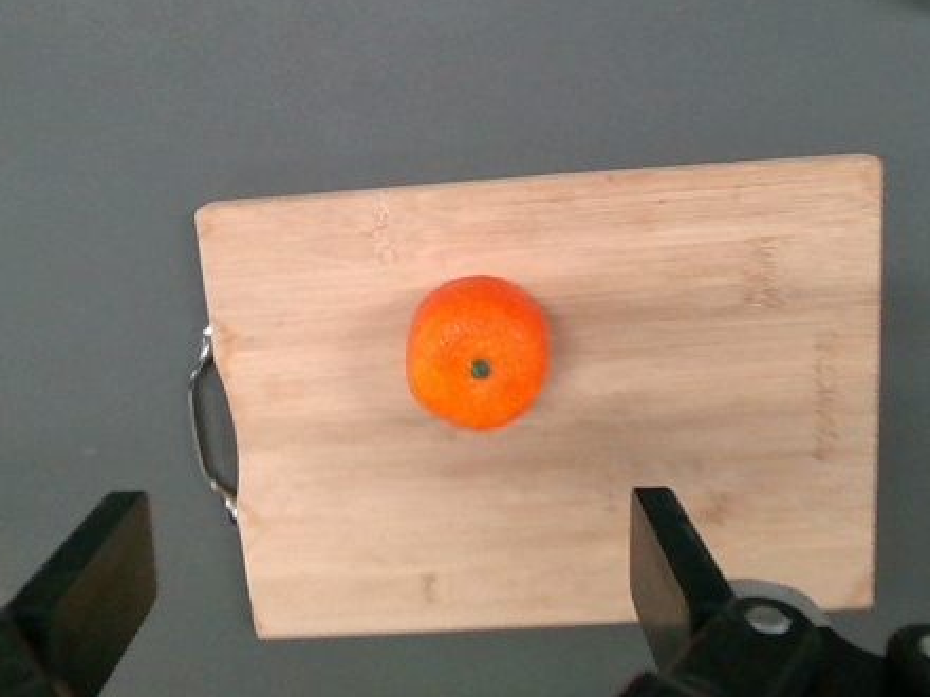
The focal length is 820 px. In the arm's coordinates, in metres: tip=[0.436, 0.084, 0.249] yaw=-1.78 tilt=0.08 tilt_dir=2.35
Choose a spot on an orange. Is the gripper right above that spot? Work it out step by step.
Orange: pixel (480, 351)
Where the gripper would land: (443, 302)
Error right in the picture ~ 0.016 m
Error up in the picture ~ -0.019 m
Picture right, in the arm's axes = (cos(yaw), sin(yaw)) = (cos(-1.78), sin(-1.78)) = (-0.208, -0.978)
Picture up, in the arm's axes = (-sin(yaw), cos(yaw)) = (0.978, -0.208)
Move = error right * picture right + error up * picture up = 0.016 * (-0.208, -0.978) + (-0.019) * (0.978, -0.208) = (-0.022, -0.012) m
Target = tip + move = (0.436, 0.084) + (-0.022, -0.012) = (0.414, 0.072) m
Length of the move = sqrt((-0.022)**2 + (-0.012)**2) = 0.025 m
Lined up (within 0.02 m)? 0.025 >= 0.02, so no
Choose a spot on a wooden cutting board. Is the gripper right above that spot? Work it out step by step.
Wooden cutting board: pixel (649, 417)
Where the gripper would land: (443, 302)
Error right in the picture ~ 0.101 m
Error up in the picture ~ -0.071 m
Picture right, in the arm's axes = (cos(yaw), sin(yaw)) = (cos(-1.78), sin(-1.78)) = (-0.208, -0.978)
Picture up, in the arm's axes = (-sin(yaw), cos(yaw)) = (0.978, -0.208)
Move = error right * picture right + error up * picture up = 0.101 * (-0.208, -0.978) + (-0.071) * (0.978, -0.208) = (-0.090, -0.084) m
Target = tip + move = (0.436, 0.084) + (-0.090, -0.084) = (0.346, 0.000) m
Length of the move = sqrt((-0.090)**2 + (-0.084)**2) = 0.123 m
Lined up (within 0.02 m)? 0.123 >= 0.02, so no
